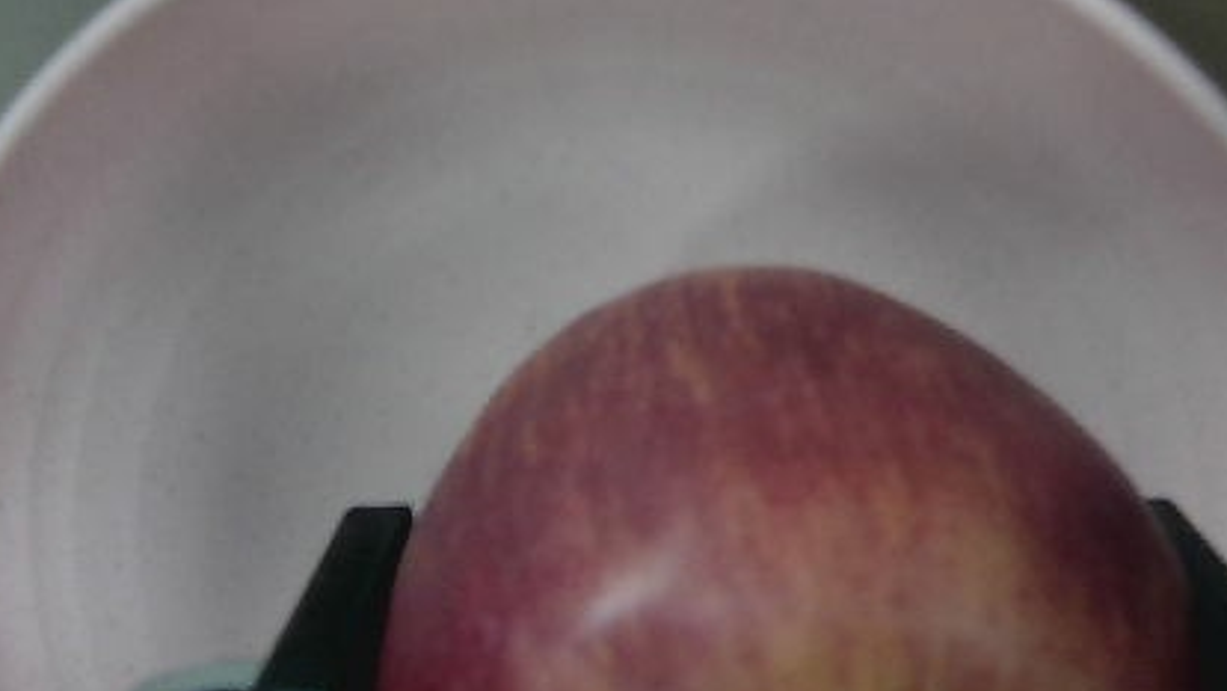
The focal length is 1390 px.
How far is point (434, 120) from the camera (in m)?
0.18
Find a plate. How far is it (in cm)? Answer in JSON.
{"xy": [469, 90], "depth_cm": 17.8}
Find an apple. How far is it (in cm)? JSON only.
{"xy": [792, 633], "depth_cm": 9.7}
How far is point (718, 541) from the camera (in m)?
0.10
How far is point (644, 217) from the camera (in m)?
0.18
